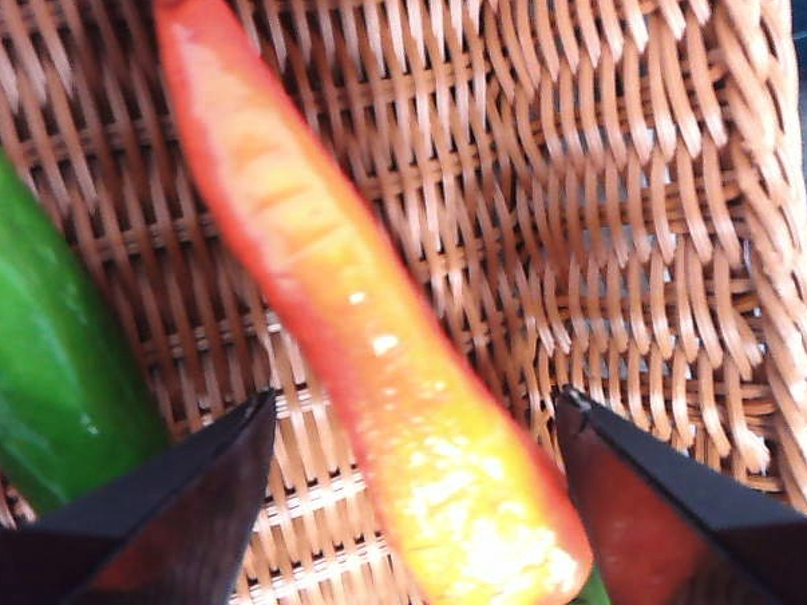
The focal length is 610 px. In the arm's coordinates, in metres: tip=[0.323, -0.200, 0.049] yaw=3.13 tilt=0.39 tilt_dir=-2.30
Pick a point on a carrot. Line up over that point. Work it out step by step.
Carrot: pixel (475, 510)
Where the gripper would land: (423, 430)
Offset right in the image ≈ 0.007 m
Offset up in the image ≈ -0.013 m
Image right, in the arm's axes = (cos(yaw), sin(yaw)) = (cos(3.13), sin(3.13)) = (-1.000, 0.012)
Image up, in the arm's axes = (-sin(yaw), cos(yaw)) = (-0.012, -1.000)
Move = offset right · image right + offset up · image up = 0.007 · (-1.000, 0.012) + (-0.013) · (-0.012, -1.000) = (-0.007, 0.013) m
New position = tip + move = (0.323, -0.200) + (-0.007, 0.013) = (0.316, -0.187) m
Length of the move = √((-0.007)² + 0.013²) = 0.015 m
Already lined up (within 0.02 m)? 0.015 < 0.02, so yes
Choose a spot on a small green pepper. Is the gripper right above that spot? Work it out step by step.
Small green pepper: pixel (70, 418)
Where the gripper would land: (423, 430)
Offset right in the image ≈ -0.063 m
Offset up in the image ≈ 0.008 m
Image right, in the arm's axes = (cos(yaw), sin(yaw)) = (cos(3.13), sin(3.13)) = (-1.000, 0.012)
Image up, in the arm's axes = (-sin(yaw), cos(yaw)) = (-0.012, -1.000)
Move = offset right · image right + offset up · image up = -0.063 · (-1.000, 0.012) + 0.008 · (-0.012, -1.000) = (0.063, -0.009) m
New position = tip + move = (0.323, -0.200) + (0.063, -0.009) = (0.386, -0.209) m
Length of the move = √(0.063² + (-0.009)²) = 0.064 m
Lined up (within 0.02 m)? 0.064 ≥ 0.02, so no
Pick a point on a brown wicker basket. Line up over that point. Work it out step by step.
Brown wicker basket: pixel (566, 137)
Where the gripper would land: (423, 430)
Offset right in the image ≈ 0.038 m
Offset up in the image ≈ 0.062 m
Image right, in the arm's axes = (cos(yaw), sin(yaw)) = (cos(3.13), sin(3.13)) = (-1.000, 0.012)
Image up, in the arm's axes = (-sin(yaw), cos(yaw)) = (-0.012, -1.000)
Move = offset right · image right + offset up · image up = 0.038 · (-1.000, 0.012) + 0.062 · (-0.012, -1.000) = (-0.039, -0.062) m
New position = tip + move = (0.323, -0.200) + (-0.039, -0.062) = (0.284, -0.262) m
Length of the move = √((-0.039)² + (-0.062)²) = 0.073 m
Already lined up (within 0.02 m)? 0.073 ≥ 0.02, so no
